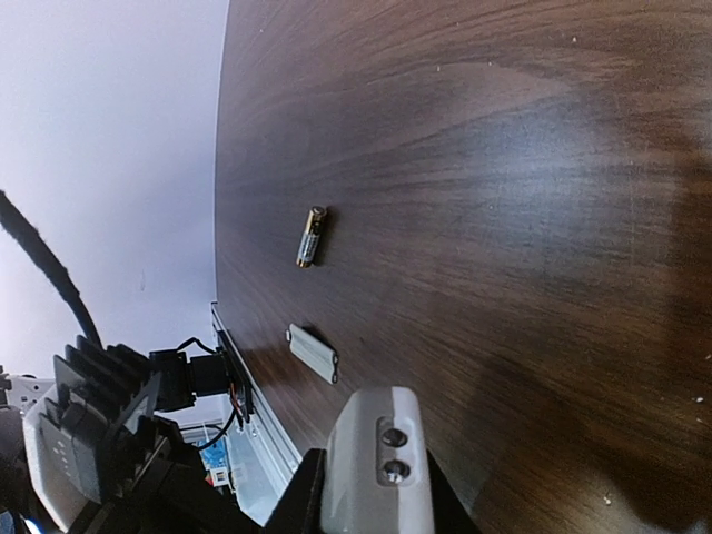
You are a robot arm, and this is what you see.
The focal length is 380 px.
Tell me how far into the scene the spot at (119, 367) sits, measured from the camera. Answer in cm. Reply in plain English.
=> Along the camera's viewing axis, the spot at (119, 367) is 8.3 cm out.
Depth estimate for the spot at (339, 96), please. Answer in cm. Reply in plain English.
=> The depth of the spot at (339, 96) is 20.3 cm.
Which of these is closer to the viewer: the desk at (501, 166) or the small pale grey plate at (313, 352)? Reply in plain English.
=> In the depth comparison of the desk at (501, 166) and the small pale grey plate at (313, 352), the closer one is the desk.
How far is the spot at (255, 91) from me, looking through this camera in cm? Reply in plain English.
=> In camera coordinates, the spot at (255, 91) has a depth of 36.2 cm.
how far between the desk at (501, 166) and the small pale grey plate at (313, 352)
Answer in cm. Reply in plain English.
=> The straight-line distance between the desk at (501, 166) and the small pale grey plate at (313, 352) is 17.8 cm.
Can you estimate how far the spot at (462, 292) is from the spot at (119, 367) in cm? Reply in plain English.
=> The segment joining the spot at (119, 367) and the spot at (462, 292) has a length of 11.4 cm.
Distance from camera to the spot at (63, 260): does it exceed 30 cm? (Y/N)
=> Y
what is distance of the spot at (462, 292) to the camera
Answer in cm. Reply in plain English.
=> Seen from the camera, the spot at (462, 292) lies at a depth of 13.3 cm.
